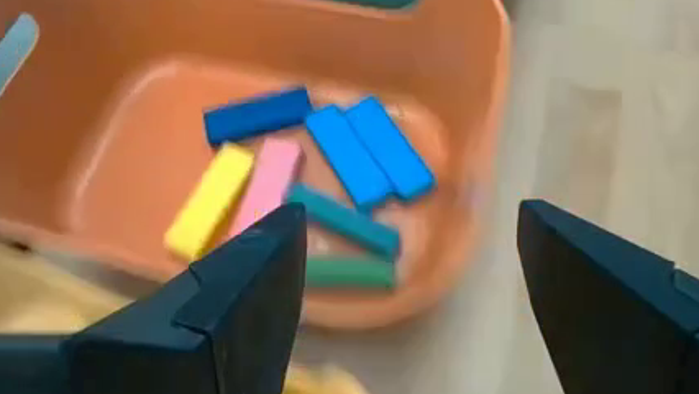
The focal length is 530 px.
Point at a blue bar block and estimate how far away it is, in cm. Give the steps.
Pixel: (263, 114)
Edges: (205, 130), (309, 102)
Size in pixels = sqrt((309 - 205)^2 + (130 - 102)^2) = 108 px
True size ≈ 7.1 cm
Depth = focal length * true size / size in pixels = 530 * 7.1 / 108 = 34.8 cm
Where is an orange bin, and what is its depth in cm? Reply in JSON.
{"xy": [69, 163], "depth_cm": 34.6}
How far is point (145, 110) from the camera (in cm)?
37.7
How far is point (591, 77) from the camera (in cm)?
37.1
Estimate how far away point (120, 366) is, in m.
0.042
